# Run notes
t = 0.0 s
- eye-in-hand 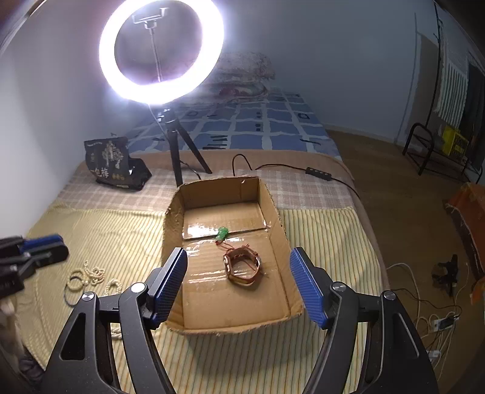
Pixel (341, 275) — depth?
10.2 inches
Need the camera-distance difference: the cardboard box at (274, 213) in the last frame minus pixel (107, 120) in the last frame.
-15.4 inches
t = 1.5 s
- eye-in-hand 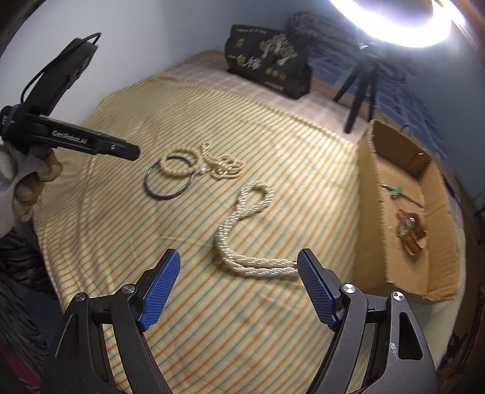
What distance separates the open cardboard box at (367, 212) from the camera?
7.0 inches
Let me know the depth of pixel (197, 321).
5.9 inches
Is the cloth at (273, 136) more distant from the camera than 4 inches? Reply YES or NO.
YES
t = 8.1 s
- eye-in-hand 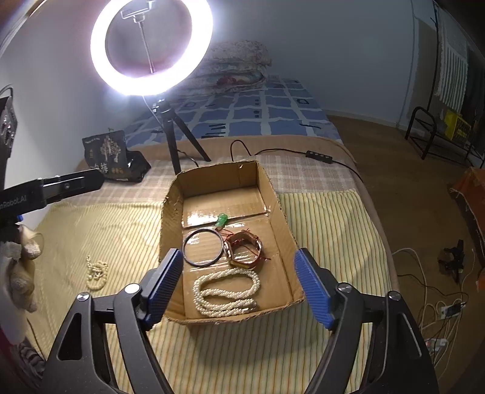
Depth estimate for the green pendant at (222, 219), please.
12.6 inches
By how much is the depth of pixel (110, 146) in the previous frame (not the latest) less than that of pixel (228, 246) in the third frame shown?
4.8 inches
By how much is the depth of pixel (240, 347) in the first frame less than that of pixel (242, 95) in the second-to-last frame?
5.8 inches
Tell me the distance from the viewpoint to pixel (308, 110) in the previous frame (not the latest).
12.9 inches
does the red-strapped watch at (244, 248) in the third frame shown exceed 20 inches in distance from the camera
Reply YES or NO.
NO
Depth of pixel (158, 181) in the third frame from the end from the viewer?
18.5 inches
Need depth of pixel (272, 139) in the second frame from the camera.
10.7 inches
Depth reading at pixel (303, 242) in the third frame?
11.3 inches
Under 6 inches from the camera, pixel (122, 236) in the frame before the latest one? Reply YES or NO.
NO
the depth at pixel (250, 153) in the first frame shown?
21.2 inches
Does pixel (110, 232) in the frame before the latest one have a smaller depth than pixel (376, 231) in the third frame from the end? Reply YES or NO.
YES
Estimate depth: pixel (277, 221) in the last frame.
11.1 inches
